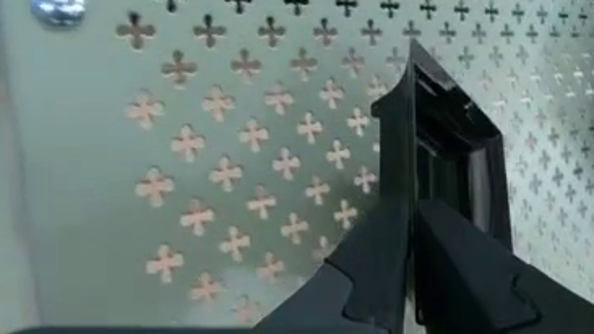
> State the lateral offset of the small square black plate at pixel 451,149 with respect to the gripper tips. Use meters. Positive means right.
0.011
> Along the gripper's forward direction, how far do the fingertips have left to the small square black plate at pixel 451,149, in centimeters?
3.0
